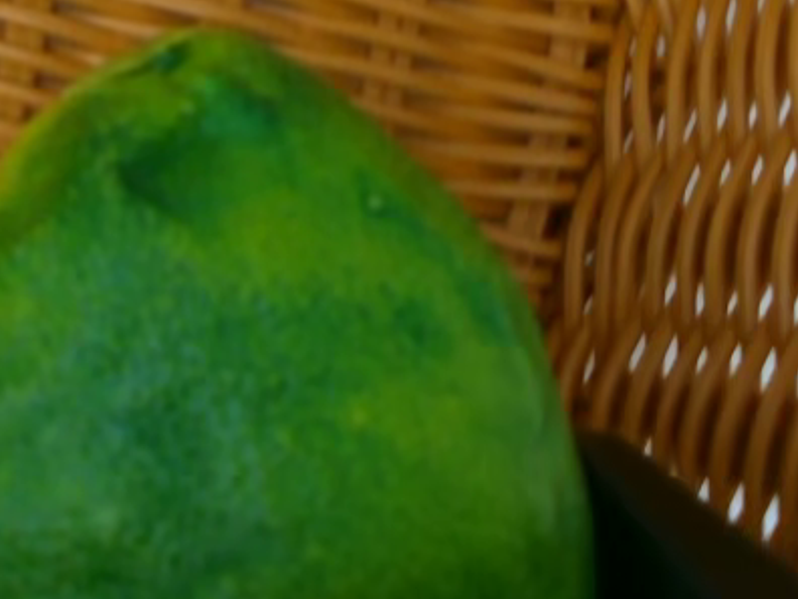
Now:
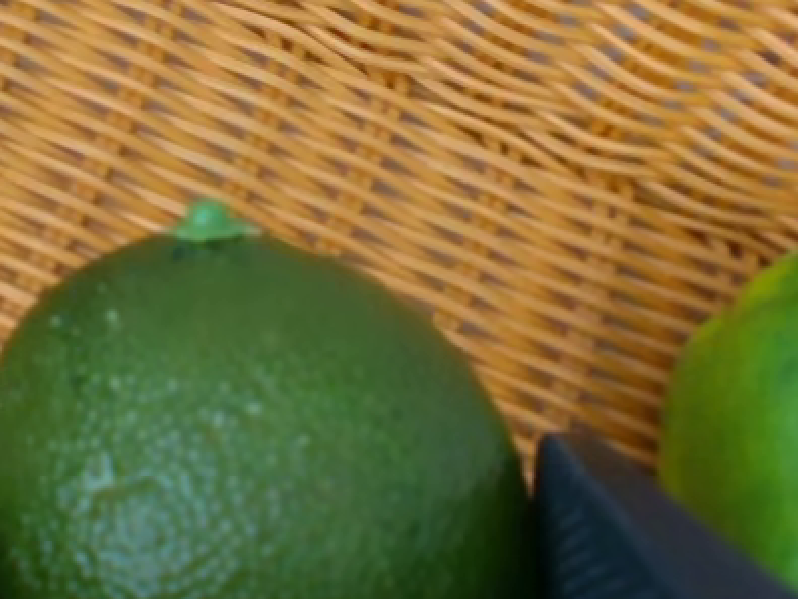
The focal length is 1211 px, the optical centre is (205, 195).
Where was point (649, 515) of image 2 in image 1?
on the gripper
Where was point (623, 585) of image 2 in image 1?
on the gripper
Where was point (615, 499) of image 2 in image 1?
on the gripper
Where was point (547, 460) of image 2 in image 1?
on the gripper
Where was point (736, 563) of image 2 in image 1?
on the gripper
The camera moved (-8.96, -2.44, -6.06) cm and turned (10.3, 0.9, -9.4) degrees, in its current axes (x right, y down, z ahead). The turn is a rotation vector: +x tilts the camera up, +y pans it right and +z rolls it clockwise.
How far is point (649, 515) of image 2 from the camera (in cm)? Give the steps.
In image 1: it moves with the camera, so can't triangulate
Depth: about 9.8 cm
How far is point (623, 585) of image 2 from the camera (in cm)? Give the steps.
In image 1: it moves with the camera, so can't triangulate
Depth: about 9.5 cm
